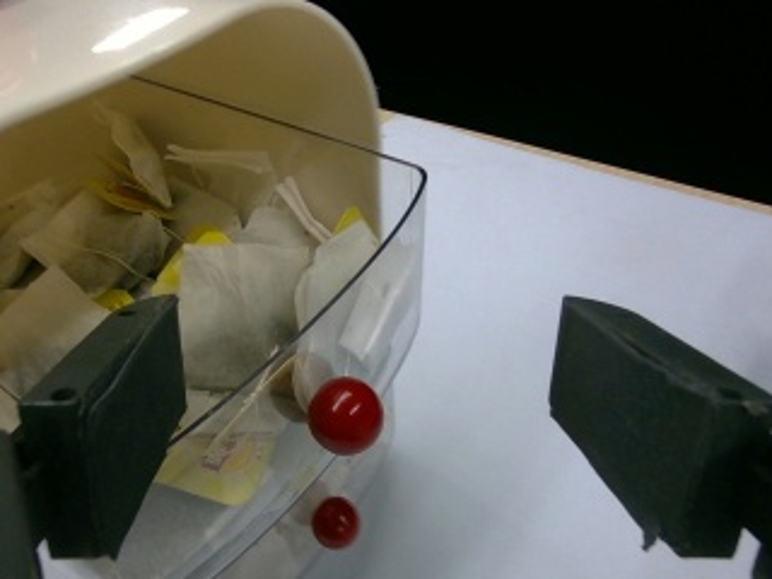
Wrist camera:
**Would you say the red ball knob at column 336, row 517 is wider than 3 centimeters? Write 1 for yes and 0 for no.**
0

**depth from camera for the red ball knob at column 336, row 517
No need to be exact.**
18 centimeters

